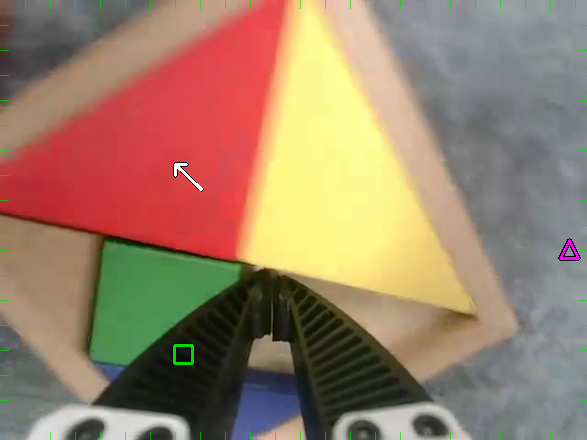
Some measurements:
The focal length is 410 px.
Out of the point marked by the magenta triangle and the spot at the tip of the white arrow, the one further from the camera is the point marked by the magenta triangle.
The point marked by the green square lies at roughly 9.1 centimeters from the camera.
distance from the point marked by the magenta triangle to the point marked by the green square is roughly 11.8 centimeters
